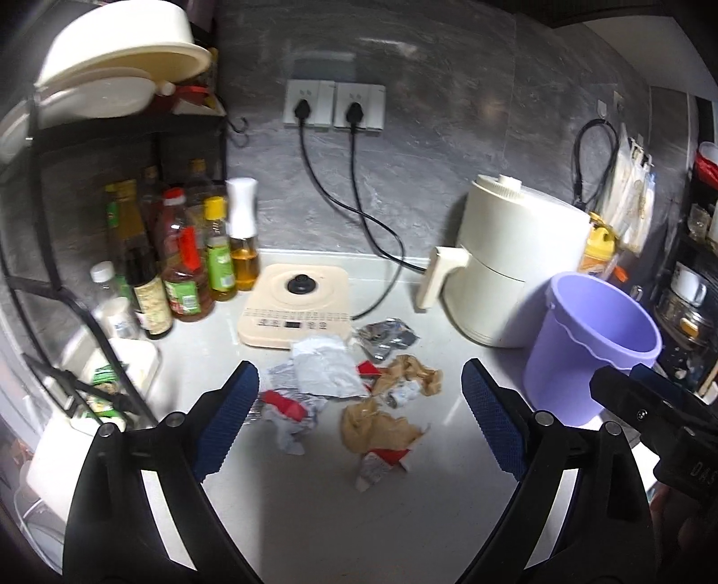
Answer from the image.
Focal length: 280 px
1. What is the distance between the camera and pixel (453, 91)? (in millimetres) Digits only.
397
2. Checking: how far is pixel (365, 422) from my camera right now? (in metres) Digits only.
0.256
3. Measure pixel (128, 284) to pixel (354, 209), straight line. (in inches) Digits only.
16.0
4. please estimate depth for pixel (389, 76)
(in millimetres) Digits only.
383
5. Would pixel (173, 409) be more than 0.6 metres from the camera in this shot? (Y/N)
N
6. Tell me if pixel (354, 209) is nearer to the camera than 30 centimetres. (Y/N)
N
